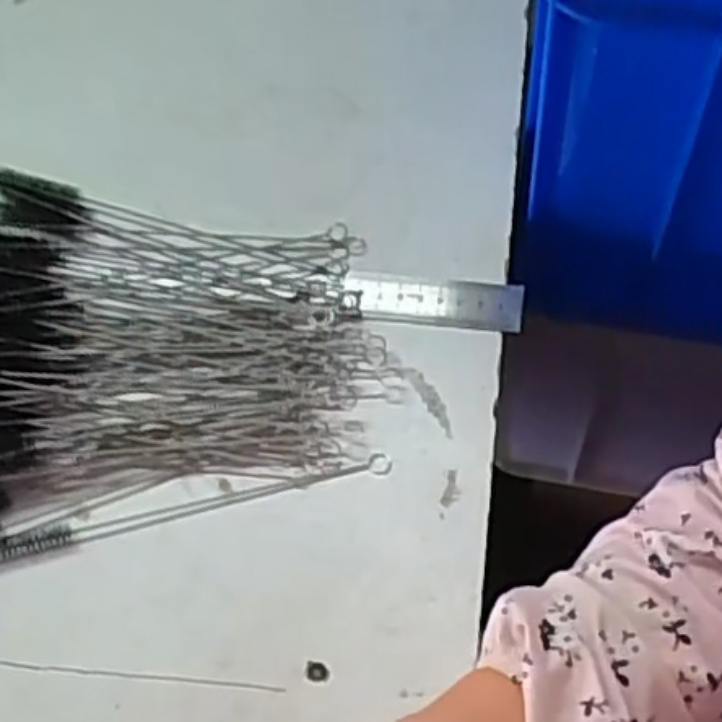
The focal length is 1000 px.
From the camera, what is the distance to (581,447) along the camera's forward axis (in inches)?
29.45

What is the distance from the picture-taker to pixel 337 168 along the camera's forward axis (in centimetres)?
54.2

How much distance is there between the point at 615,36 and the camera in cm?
42.0

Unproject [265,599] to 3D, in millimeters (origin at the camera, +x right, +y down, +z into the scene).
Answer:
(-41, 103, 427)

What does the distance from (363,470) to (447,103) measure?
223 mm

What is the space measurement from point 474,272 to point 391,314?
48 mm

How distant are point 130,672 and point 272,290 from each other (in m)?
0.195

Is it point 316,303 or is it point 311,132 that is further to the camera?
point 311,132

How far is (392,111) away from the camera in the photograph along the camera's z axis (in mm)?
563

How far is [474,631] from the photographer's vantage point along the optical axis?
0.414 meters

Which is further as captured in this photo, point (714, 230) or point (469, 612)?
point (714, 230)

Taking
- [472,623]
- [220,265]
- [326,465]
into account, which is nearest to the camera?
[472,623]

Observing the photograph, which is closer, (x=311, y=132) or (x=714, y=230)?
(x=714, y=230)

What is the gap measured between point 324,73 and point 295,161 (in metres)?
0.056

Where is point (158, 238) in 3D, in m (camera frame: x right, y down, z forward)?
(-0.102, -0.060, 0.523)

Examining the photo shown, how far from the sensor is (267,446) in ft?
1.506

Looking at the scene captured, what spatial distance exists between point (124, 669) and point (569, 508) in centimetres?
44.1

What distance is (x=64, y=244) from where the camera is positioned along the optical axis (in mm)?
519

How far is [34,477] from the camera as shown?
1.487 feet

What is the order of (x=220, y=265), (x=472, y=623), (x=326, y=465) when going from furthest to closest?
(x=220, y=265) > (x=326, y=465) > (x=472, y=623)

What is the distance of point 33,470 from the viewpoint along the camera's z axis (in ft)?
1.487

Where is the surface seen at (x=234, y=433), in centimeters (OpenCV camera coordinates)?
(-5.8, 3.4, 46.1)

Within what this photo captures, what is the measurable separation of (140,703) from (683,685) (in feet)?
0.724
